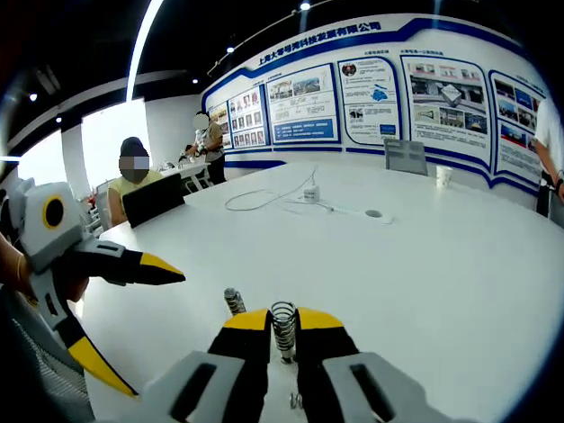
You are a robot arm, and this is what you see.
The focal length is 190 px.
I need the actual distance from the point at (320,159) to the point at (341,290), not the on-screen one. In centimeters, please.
239.3 centimetres
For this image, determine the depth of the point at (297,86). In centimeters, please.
216.5 centimetres
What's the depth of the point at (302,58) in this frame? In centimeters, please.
190.2 centimetres
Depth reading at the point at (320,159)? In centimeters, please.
242.5 centimetres
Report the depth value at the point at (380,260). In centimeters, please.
24.9 centimetres
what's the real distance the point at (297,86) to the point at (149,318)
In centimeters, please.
273.5 centimetres
